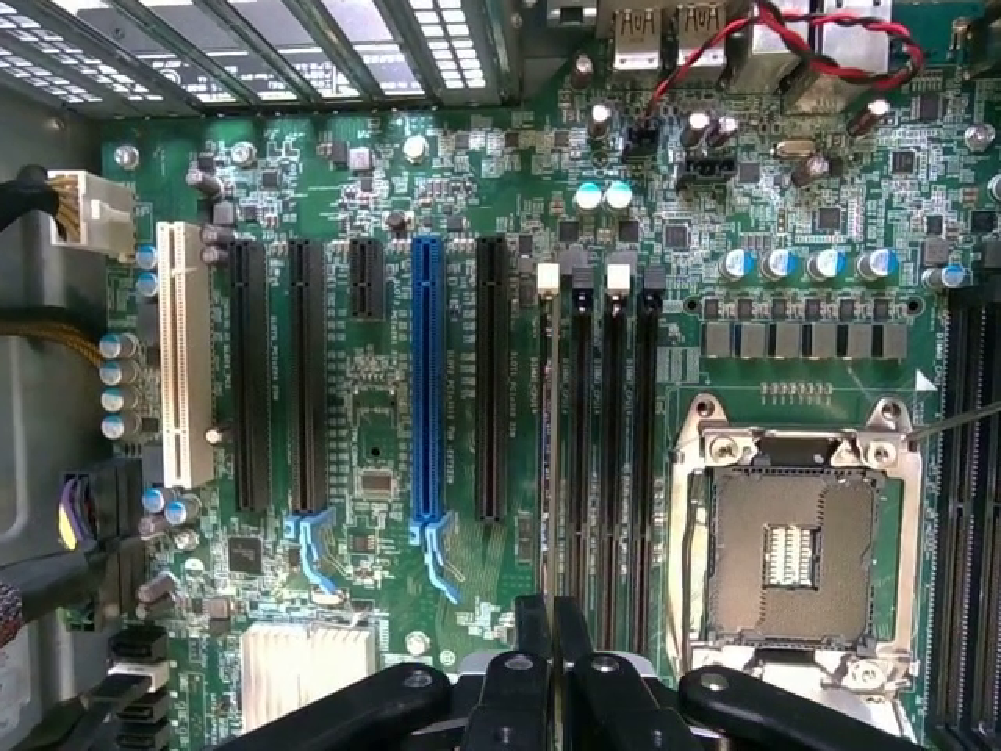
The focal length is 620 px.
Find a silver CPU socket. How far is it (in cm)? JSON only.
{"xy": [790, 548], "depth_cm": 19.6}
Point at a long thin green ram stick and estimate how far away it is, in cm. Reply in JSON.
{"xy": [549, 454], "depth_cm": 20.0}
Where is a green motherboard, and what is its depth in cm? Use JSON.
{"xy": [374, 424], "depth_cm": 20.8}
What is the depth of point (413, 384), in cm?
19.6
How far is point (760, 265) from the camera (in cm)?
19.2
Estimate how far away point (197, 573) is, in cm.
21.8
